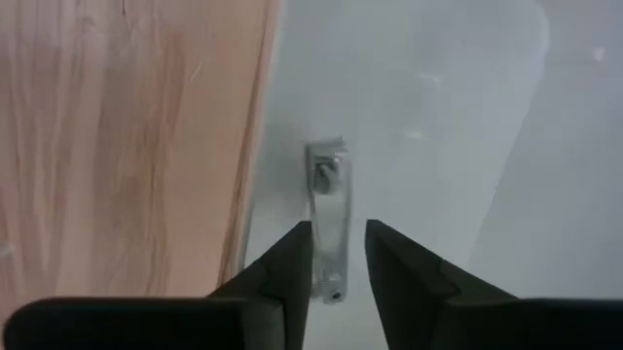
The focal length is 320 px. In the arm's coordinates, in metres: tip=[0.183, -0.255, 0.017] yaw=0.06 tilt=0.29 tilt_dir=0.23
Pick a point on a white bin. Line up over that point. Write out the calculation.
White bin: pixel (439, 116)
Where the gripper would land: (318, 203)
Offset right in the image ~ 0.054 m
Offset up in the image ~ 0.036 m
Image right, in the arm's axes = (cos(yaw), sin(yaw)) = (cos(0.06), sin(0.06)) = (0.998, 0.060)
Image up, in the arm's axes = (-sin(yaw), cos(yaw)) = (-0.060, 0.998)
Move = offset right * image right + offset up * image up = 0.054 * (0.998, 0.060) + 0.036 * (-0.060, 0.998) = (0.052, 0.039) m
Goal = tip + move = (0.183, -0.255) + (0.052, 0.039) = (0.235, -0.216) m
Distance to move = sqrt(0.052**2 + 0.039**2) = 0.065 m
Lined up to begin with (within 0.02 m)? 0.065 >= 0.02, so no
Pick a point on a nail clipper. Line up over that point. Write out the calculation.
Nail clipper: pixel (327, 219)
Where the gripper would land: (318, 203)
Offset right in the image ~ 0.005 m
Offset up in the image ~ -0.008 m
Image right, in the arm's axes = (cos(yaw), sin(yaw)) = (cos(0.06), sin(0.06)) = (0.998, 0.060)
Image up, in the arm's axes = (-sin(yaw), cos(yaw)) = (-0.060, 0.998)
Move = offset right * image right + offset up * image up = 0.005 * (0.998, 0.060) + (-0.008) * (-0.060, 0.998) = (0.005, -0.008) m
Goal = tip + move = (0.183, -0.255) + (0.005, -0.008) = (0.188, -0.263) m
Distance to move = sqrt(0.005**2 + (-0.008)**2) = 0.009 m
Lined up to begin with (within 0.02 m)? 0.009 < 0.02, so yes
